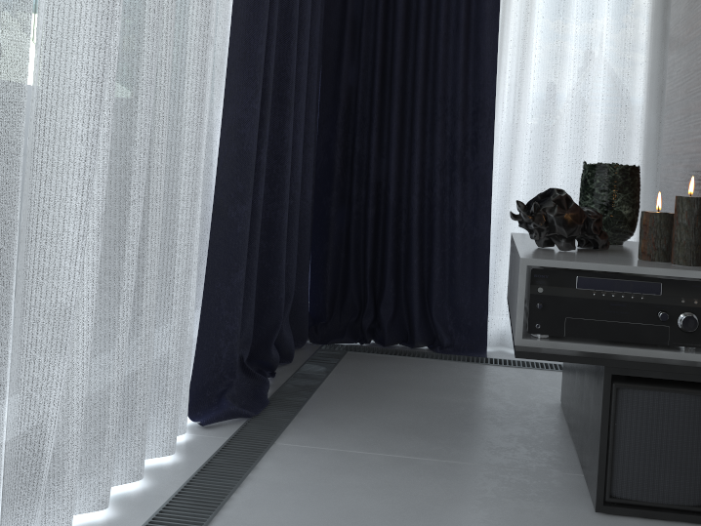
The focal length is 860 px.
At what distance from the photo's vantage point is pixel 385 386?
2.73 m

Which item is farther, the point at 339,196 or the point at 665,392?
the point at 339,196

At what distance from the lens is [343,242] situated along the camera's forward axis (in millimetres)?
3382

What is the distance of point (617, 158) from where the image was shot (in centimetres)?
318

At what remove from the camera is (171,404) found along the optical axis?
1967mm

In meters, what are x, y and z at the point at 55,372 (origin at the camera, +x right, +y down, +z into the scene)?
(-0.47, 0.17, 1.43)

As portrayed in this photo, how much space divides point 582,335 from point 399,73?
1637mm

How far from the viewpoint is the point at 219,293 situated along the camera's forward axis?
2.27 meters

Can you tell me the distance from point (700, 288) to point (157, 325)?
3.81ft

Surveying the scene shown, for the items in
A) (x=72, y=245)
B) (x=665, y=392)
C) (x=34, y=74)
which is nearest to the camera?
(x=34, y=74)

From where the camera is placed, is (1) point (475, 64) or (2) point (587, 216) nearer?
(2) point (587, 216)

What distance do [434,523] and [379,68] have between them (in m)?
1.92

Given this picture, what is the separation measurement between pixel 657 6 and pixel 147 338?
2351mm

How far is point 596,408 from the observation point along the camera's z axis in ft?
6.11

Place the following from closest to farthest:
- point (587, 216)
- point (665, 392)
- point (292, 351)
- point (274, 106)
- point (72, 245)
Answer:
point (72, 245), point (665, 392), point (587, 216), point (274, 106), point (292, 351)

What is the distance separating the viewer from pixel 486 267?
326cm

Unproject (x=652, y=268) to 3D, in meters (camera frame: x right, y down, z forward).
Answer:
(0.63, 0.01, 1.79)

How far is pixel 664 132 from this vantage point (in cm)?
248

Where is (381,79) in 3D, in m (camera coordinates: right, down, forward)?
(0.12, -0.70, 3.22)

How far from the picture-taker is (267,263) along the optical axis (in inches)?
105

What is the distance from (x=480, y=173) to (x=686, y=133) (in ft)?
3.59

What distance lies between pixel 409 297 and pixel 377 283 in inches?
6.4

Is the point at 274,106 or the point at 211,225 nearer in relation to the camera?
the point at 211,225
